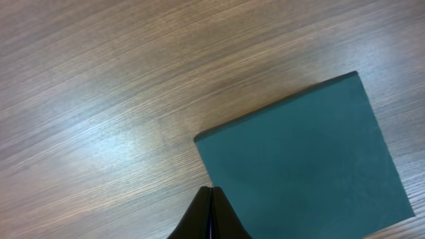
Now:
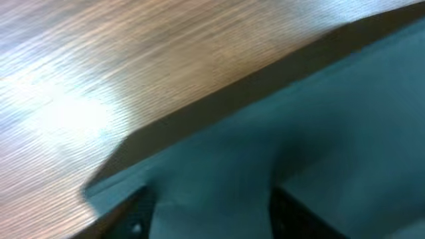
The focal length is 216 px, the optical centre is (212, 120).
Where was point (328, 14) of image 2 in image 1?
[306, 78]
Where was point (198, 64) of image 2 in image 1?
[238, 99]
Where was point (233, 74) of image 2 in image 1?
[256, 105]
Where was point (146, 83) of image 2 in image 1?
[211, 107]
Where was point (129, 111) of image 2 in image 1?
[200, 121]
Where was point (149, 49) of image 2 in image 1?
[215, 91]
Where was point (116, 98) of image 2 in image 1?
[195, 113]
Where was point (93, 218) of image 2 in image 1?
[170, 182]
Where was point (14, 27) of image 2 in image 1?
[157, 78]
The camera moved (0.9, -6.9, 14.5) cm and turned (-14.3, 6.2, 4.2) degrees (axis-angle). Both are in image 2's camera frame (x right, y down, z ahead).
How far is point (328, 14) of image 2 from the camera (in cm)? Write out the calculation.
Same point in image 1: (306, 78)
Lens distortion: small
With the camera's turn undone = (306, 78) rotated by (14.3, -6.2, -4.2) degrees = (281, 14)
Disparity in x = 281 − 328 = -47 px
Pixels from centre = 281 − 212 = 69 px
Depth = (focal length × move right − pixels from centre × move ahead) ÷ disparity = (216 × 0.9 − 69 × 14.5) ÷ (-47) = (194.4 − 1000.5) ÷ (-47) = -806.1 ÷ (-47) = 17.2 cm
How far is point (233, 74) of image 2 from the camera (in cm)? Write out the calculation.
Same point in image 1: (256, 105)
Lens distortion: small
With the camera's turn undone = (256, 105) rotated by (14.3, -6.2, -4.2) degrees = (230, 47)
Disparity in y = 47 − 74 = -27 px
Pixels from centre = 47 − 120 = -73 px
Depth = (focal length × move down − pixels from centre × move ahead) ÷ disparity = (216 × (-6.9) − (-73) × 14.5) ÷ (-27) = (-1490.4 − (-1058.5)) ÷ (-27) = -431.9 ÷ (-27) = 16.0 cm
